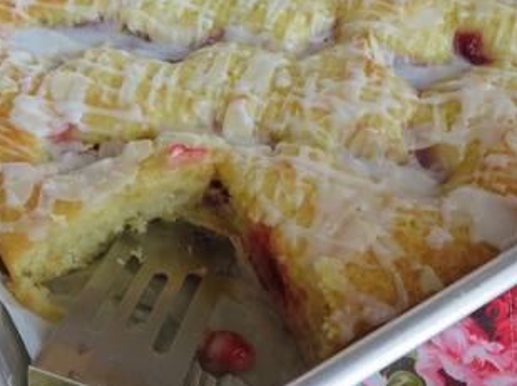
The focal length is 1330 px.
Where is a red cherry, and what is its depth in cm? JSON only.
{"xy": [226, 353], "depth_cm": 52.2}
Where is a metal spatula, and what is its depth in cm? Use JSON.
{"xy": [139, 318], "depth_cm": 51.5}
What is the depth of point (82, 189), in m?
0.525
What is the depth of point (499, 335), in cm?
51.4
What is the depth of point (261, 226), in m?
0.522
